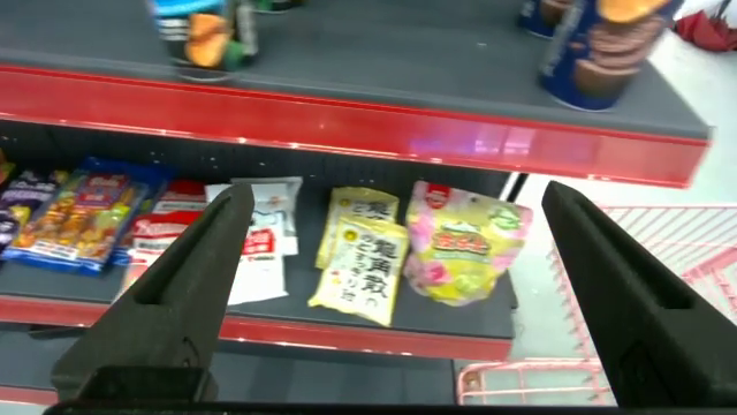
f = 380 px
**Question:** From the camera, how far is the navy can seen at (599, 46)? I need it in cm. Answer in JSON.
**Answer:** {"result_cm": 26.4}

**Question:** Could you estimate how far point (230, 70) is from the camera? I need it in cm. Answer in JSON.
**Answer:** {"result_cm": 28.1}

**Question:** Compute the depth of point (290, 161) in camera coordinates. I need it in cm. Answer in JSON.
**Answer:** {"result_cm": 73.7}

